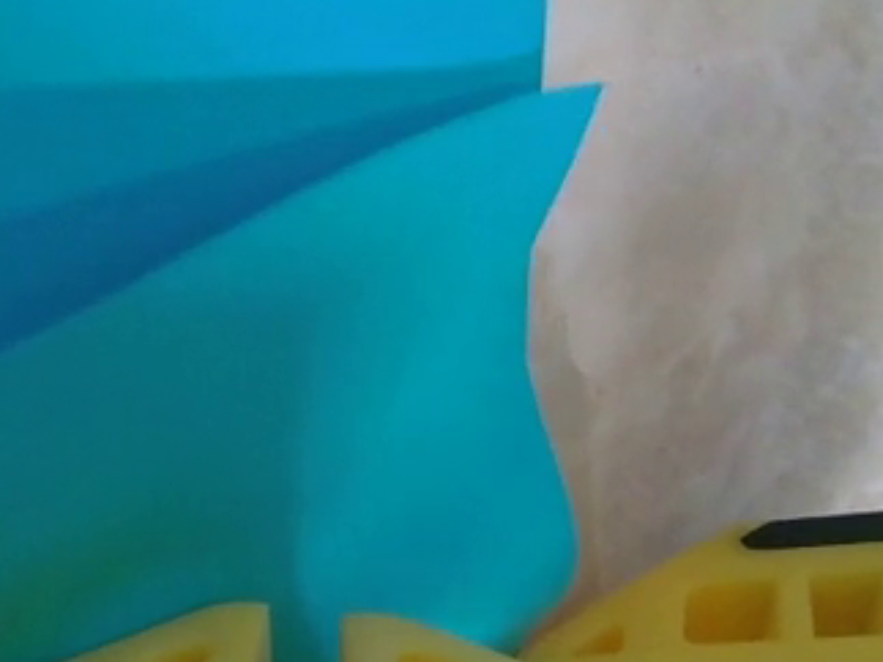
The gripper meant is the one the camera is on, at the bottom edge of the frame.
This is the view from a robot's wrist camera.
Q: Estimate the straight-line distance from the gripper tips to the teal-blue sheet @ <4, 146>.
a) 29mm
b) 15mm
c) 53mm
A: c
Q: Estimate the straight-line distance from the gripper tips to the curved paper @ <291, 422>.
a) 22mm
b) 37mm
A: a
